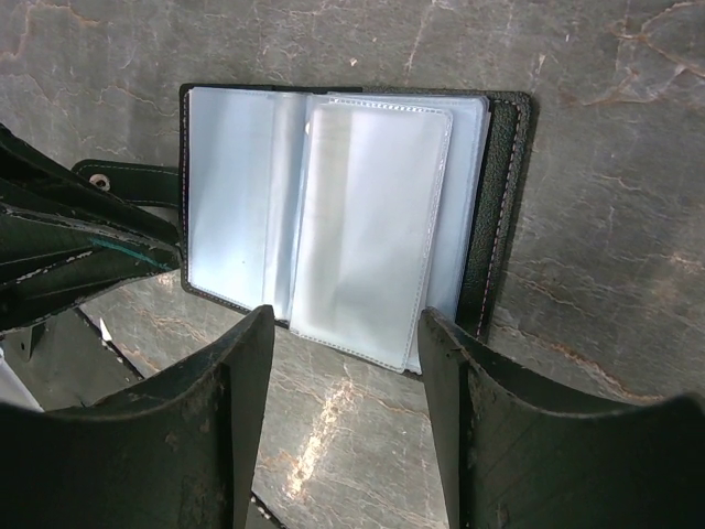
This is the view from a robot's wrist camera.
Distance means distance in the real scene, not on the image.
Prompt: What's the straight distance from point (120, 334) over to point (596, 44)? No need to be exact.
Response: 290 millimeters

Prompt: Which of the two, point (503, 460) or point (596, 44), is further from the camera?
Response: point (596, 44)

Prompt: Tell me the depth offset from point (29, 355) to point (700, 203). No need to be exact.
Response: -228 millimeters

